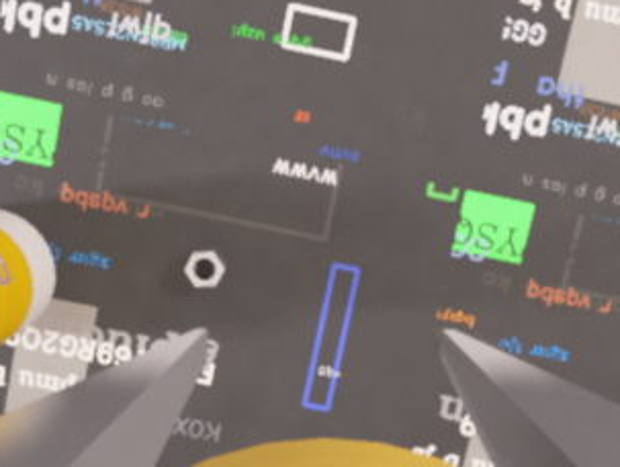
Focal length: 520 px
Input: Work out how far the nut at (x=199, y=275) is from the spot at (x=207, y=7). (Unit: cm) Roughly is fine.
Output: 10
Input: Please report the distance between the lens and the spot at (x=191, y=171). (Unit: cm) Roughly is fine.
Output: 20
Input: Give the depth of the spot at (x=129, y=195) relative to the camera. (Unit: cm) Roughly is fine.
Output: 20
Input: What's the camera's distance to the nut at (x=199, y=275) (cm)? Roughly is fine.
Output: 21
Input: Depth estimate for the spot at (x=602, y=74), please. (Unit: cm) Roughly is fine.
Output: 19
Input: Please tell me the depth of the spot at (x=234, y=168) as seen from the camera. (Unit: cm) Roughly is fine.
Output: 20
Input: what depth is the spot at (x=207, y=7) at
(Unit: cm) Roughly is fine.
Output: 19
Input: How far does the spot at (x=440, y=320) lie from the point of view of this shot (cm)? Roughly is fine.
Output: 21
